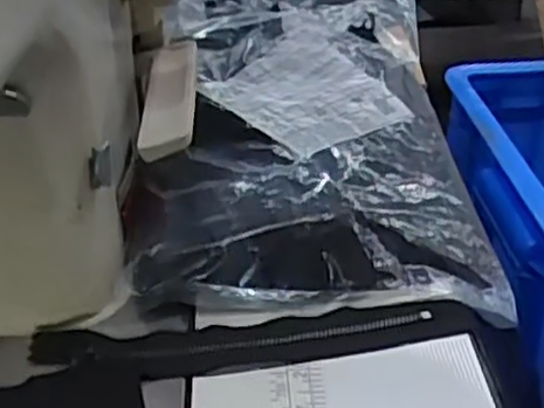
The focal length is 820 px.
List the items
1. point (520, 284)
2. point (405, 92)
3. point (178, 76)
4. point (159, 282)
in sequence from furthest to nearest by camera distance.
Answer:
point (520, 284) > point (405, 92) > point (178, 76) > point (159, 282)

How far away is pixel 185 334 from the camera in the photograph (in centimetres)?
35.4

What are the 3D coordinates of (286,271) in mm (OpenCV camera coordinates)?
(6, 30, 367)

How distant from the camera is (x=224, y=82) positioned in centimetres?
46.8

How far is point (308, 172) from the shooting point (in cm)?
39.5

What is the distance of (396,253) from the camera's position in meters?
0.380

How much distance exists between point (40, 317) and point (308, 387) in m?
0.119

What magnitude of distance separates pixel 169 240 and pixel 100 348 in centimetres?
6.0

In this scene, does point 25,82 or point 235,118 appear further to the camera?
point 235,118

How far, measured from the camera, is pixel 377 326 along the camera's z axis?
360mm

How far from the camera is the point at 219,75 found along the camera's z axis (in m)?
0.477

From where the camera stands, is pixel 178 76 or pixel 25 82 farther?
pixel 178 76

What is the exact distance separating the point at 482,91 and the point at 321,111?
32.0cm

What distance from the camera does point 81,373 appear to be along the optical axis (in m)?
0.331

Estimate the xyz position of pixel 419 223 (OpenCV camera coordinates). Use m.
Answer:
(0.071, 0.010, 0.399)

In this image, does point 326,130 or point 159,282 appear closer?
point 159,282

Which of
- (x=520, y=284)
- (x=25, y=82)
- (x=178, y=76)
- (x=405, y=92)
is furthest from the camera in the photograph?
(x=520, y=284)

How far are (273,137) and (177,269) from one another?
9.4 cm

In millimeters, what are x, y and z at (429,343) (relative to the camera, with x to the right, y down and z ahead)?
(68, 60, 354)

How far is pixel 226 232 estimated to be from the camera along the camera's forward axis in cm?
36.4

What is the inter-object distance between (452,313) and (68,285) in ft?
0.555

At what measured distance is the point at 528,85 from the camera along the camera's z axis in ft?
2.363
